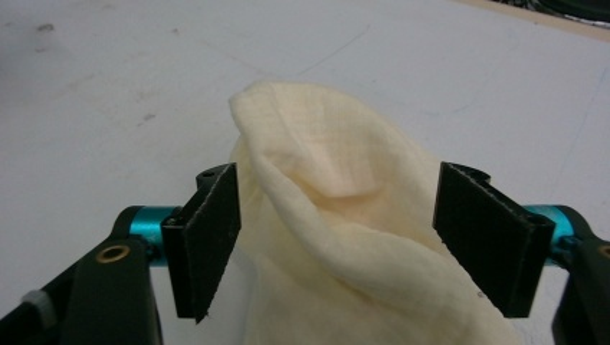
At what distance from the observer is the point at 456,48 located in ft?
0.947

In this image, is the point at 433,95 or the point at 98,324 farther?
the point at 433,95

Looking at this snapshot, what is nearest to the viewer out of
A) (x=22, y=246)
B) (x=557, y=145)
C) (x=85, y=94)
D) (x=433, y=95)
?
(x=22, y=246)

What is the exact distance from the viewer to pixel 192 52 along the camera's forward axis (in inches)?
12.04

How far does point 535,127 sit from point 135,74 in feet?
1.083

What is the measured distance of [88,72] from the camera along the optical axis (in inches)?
11.45

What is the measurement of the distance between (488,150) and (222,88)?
208 millimetres

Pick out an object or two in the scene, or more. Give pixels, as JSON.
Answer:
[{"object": "cloth", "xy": [338, 194]}]

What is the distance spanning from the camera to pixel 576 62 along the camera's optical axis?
265 millimetres

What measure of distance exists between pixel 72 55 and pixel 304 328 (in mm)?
352

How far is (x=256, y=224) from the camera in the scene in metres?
0.170

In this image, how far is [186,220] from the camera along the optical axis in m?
0.068

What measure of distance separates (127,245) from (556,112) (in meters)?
0.280

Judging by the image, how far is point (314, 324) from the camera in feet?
0.399

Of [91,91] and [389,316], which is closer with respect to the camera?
[389,316]

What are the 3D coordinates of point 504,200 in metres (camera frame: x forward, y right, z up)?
(0.074, 0.048, -0.007)

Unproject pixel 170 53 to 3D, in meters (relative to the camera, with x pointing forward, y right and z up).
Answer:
(0.306, -0.132, 0.116)

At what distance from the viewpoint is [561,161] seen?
0.197 metres
